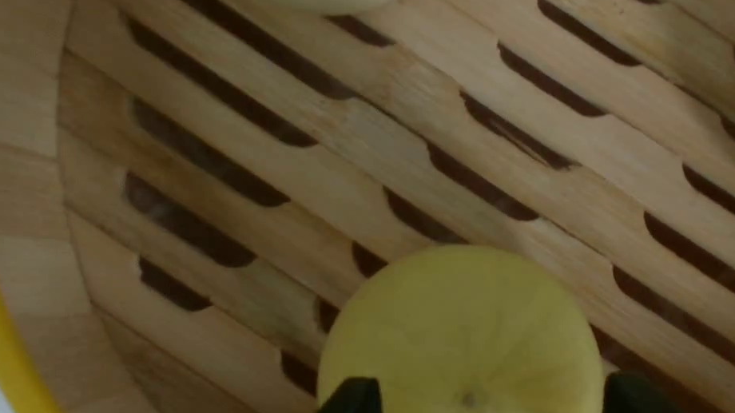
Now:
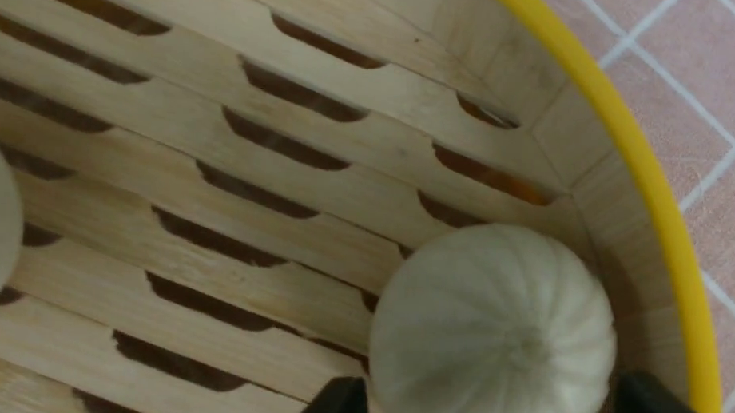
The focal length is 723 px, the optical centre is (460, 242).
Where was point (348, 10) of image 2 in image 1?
out of view
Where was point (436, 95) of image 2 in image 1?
out of view
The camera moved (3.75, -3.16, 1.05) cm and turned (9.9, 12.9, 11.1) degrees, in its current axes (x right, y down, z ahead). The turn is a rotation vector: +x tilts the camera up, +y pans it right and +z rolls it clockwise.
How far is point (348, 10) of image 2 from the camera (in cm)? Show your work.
Same point in image 1: out of view, so can't triangulate
Depth by eye ≈ 18.2 cm
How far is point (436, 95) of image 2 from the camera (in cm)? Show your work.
Same point in image 1: out of view, so can't triangulate
Depth by eye ≈ 18.4 cm
